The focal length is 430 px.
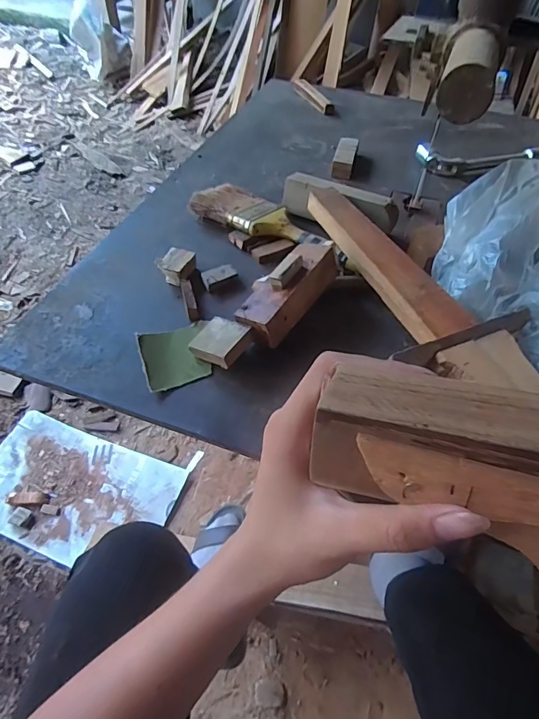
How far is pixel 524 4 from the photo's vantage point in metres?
0.319

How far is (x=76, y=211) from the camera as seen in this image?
2258 millimetres

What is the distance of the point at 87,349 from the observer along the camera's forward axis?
14.10 inches

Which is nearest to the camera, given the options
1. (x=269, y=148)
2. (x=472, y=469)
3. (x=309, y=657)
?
(x=472, y=469)

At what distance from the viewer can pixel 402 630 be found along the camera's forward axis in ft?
1.593

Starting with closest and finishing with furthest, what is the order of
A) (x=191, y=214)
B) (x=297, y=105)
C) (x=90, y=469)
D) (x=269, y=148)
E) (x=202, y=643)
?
(x=202, y=643)
(x=191, y=214)
(x=269, y=148)
(x=297, y=105)
(x=90, y=469)

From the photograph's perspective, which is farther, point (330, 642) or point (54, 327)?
point (330, 642)

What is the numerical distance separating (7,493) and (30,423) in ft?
0.711

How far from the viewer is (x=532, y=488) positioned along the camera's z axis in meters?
0.165

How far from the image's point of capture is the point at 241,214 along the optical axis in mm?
452

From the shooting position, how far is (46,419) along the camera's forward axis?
131.9cm

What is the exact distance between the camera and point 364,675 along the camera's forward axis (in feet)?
2.943

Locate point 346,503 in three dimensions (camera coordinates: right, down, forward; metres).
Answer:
(0.037, 0.069, 0.204)

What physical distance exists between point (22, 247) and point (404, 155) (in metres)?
2.029

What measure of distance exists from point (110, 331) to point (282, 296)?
154mm

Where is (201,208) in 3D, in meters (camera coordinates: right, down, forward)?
(-0.075, -0.166, 0.470)

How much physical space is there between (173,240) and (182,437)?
90.9cm

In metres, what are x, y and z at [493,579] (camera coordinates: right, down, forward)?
(0.305, 0.300, 0.583)

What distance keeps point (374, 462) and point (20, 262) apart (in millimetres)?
2219

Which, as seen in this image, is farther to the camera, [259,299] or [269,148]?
[269,148]

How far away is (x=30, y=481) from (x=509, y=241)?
1.303 metres

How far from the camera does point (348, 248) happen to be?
40.1cm

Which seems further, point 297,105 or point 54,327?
point 297,105
